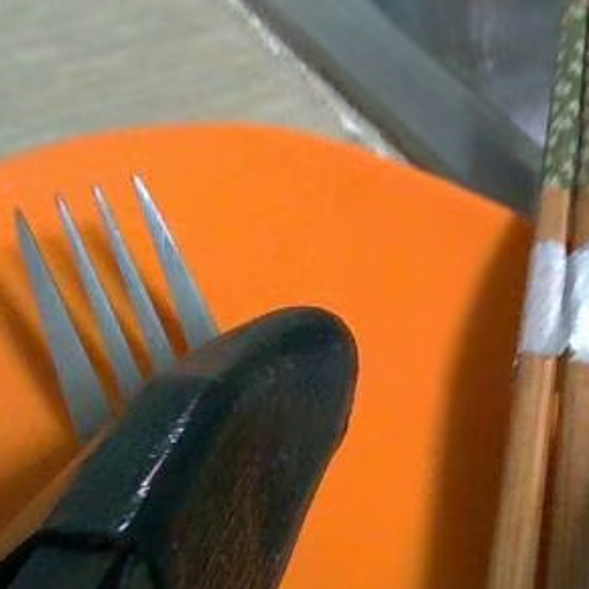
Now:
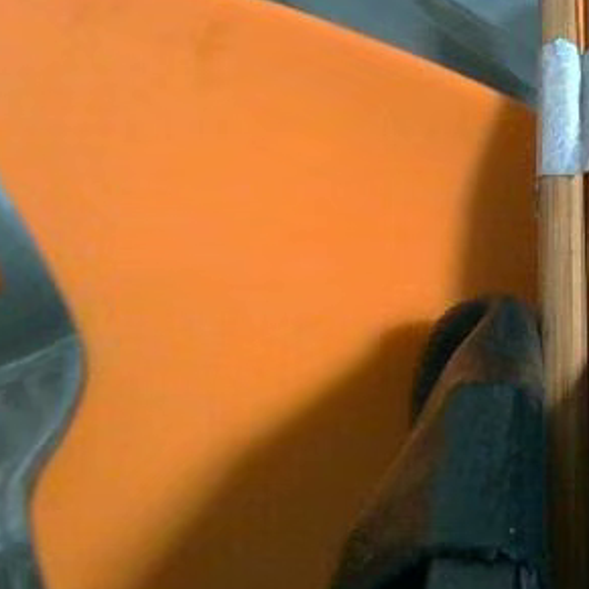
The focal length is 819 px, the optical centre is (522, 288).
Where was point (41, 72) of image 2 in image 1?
[253, 196]
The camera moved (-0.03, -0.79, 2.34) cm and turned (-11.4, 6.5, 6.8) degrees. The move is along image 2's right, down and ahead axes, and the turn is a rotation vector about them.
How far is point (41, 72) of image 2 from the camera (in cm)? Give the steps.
In image 1: (253, 196)
Lens distortion: too large to triangulate
Estimated depth: about 12.3 cm
